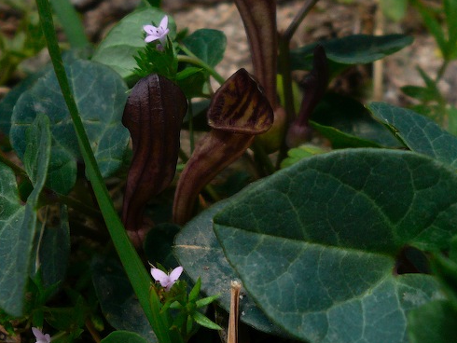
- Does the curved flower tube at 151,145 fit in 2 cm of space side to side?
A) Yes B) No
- A) Yes
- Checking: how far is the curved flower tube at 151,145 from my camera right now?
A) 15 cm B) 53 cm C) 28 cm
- A) 15 cm
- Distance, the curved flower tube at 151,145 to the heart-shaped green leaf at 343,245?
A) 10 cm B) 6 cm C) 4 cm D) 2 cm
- C) 4 cm
